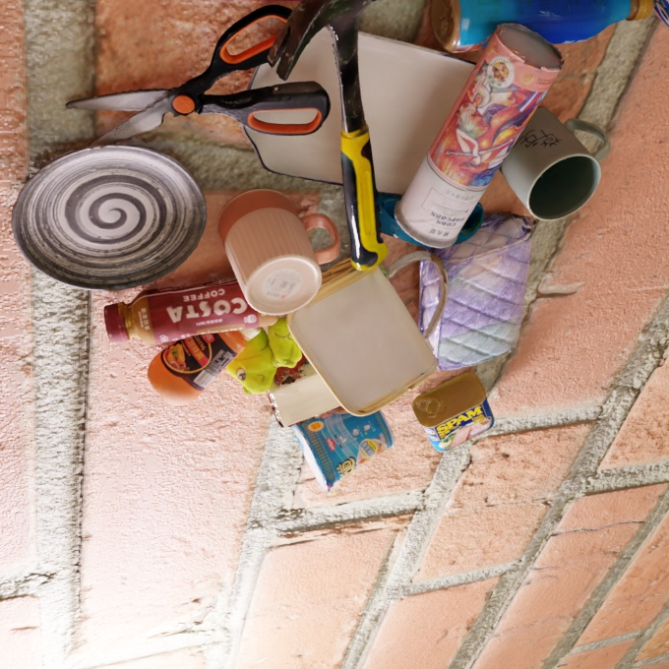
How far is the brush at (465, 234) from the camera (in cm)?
97.1
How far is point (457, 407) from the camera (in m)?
1.232
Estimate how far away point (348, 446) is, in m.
1.138
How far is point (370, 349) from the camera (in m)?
0.971
